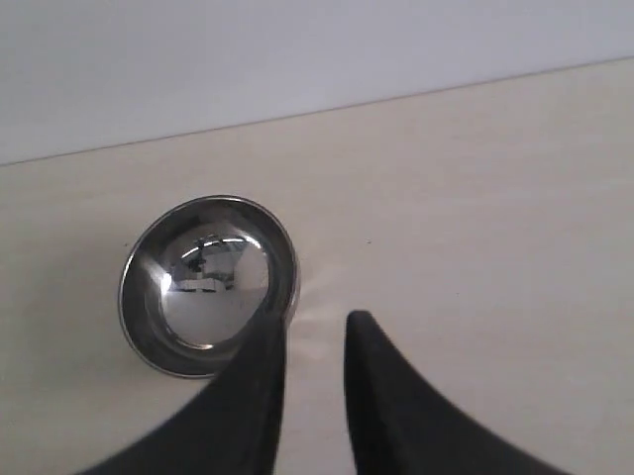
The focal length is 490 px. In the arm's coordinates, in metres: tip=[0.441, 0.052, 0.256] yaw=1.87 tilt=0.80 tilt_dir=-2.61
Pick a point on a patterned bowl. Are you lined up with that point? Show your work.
Patterned bowl: pixel (208, 281)
Going straight down, the gripper lands at: (387, 407)
Error right in the picture ≈ -0.131 m
Error up in the picture ≈ 0.088 m
Picture right, in the arm's axes = (cos(yaw), sin(yaw)) = (cos(1.87), sin(1.87)) = (-0.295, 0.956)
Picture up, in the arm's axes = (-sin(yaw), cos(yaw)) = (-0.956, -0.295)
Move = error right × picture right + error up × picture up = -0.131 × (-0.295, 0.956) + 0.088 × (-0.956, -0.295) = (-0.045, -0.151) m
Goal = tip + move = (0.441, 0.052) + (-0.045, -0.151) = (0.396, -0.099) m
Distance to move = √((-0.045)² + (-0.151)²) = 0.158 m
Lined up (within 0.02 m)? 0.158 ≥ 0.02, so no
